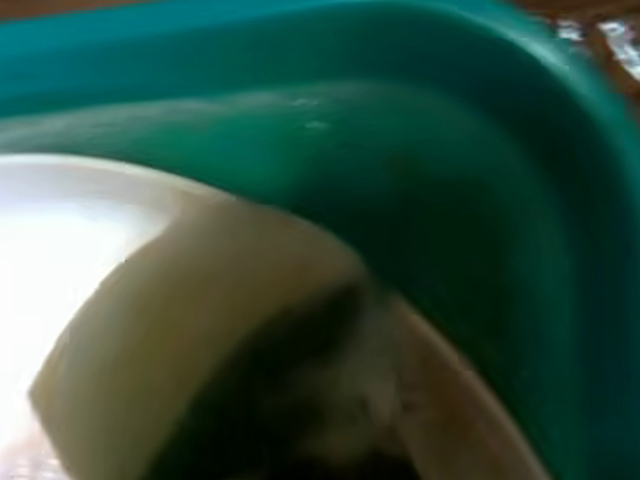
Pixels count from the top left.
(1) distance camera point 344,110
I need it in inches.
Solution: It's roughly 3.9 in from the lens.
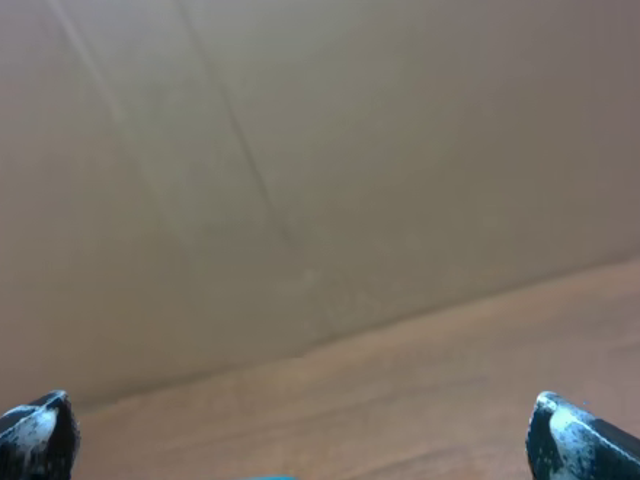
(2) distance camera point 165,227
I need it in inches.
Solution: It's roughly 26.9 in from the lens.
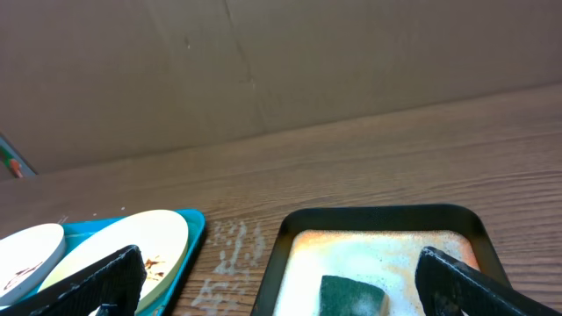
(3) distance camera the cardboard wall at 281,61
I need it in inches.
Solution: It's roughly 22.2 in from the lens.
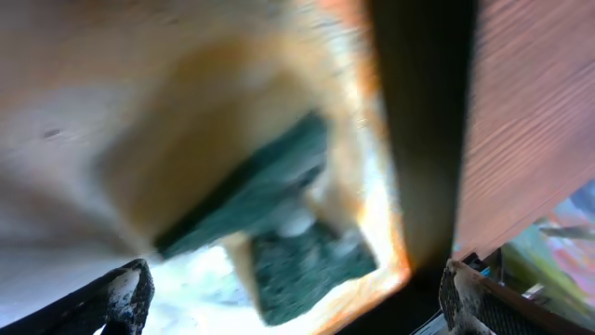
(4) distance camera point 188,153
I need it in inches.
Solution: It's roughly 3.1 in from the lens.
